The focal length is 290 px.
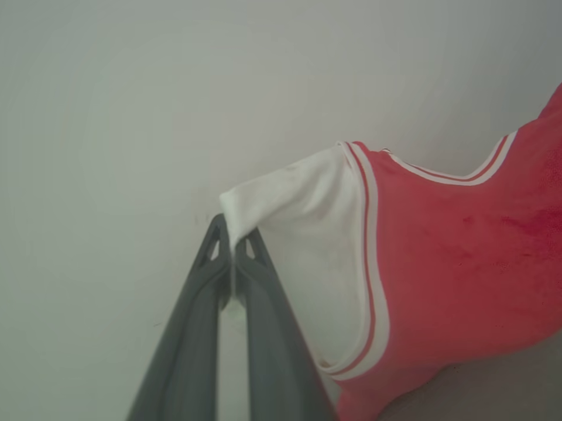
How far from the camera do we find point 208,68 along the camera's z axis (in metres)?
0.24

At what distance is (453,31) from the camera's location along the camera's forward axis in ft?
0.99

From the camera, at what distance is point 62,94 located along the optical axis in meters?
0.21

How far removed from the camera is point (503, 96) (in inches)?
13.84

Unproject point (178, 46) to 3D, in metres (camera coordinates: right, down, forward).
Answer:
(-0.086, -0.139, 0.226)

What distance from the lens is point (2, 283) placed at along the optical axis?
0.25 m

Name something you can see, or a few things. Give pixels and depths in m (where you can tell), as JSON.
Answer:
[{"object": "white sleeve", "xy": [305, 234]}, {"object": "plain pale backdrop", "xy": [47, 146], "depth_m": 0.220}, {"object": "garment", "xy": [470, 263]}]

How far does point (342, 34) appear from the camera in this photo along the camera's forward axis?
0.27 m

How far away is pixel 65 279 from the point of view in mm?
266

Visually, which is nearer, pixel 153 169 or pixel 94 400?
pixel 153 169

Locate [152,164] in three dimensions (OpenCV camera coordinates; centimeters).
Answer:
(-12.0, -4.4, 25.4)

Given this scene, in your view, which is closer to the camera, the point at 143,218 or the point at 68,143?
the point at 68,143

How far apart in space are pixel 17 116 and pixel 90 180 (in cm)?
7.7

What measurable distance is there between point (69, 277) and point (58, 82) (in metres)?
0.19

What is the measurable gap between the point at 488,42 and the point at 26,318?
57.9 centimetres

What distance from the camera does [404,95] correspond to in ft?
1.02

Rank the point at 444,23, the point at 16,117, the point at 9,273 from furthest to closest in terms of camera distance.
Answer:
1. the point at 444,23
2. the point at 9,273
3. the point at 16,117

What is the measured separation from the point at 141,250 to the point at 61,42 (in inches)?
7.76
